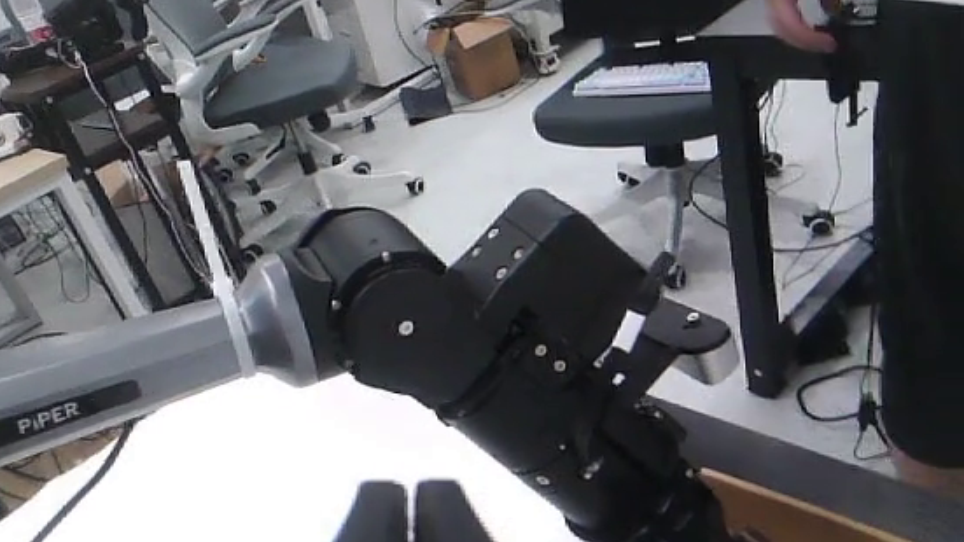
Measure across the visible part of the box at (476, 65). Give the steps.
Physical size ≈ 28.5 cm
Edges: (466, 21), (484, 97)
Size in the image = √((484 - 466)² + (97 - 21)²) = 78 px
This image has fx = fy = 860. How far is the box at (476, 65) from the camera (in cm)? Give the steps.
Depth = focal length × physical size / size in the image = 860 × 28.5 / 78 = 314.2 cm
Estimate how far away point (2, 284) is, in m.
2.862
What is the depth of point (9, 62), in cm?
196.9
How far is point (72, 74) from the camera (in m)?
1.899
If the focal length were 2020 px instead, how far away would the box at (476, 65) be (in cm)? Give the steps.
Depth = focal length × physical size / size in the image = 2020 × 28.5 / 78 = 738.1 cm
